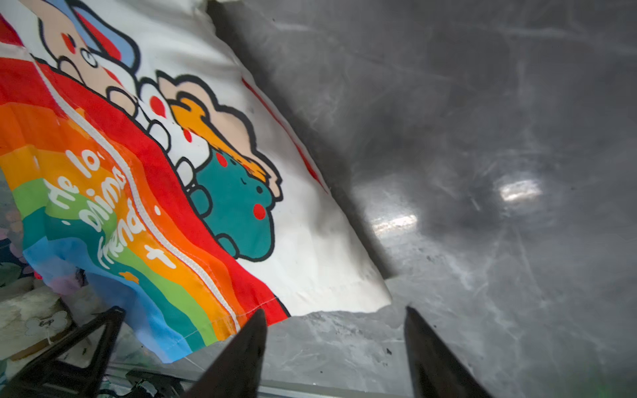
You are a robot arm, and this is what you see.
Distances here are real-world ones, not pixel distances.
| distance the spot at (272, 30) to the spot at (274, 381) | 30.1cm |
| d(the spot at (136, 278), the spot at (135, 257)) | 3.2cm |
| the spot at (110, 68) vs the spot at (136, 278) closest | the spot at (110, 68) |
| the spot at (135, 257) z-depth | 23.3cm |
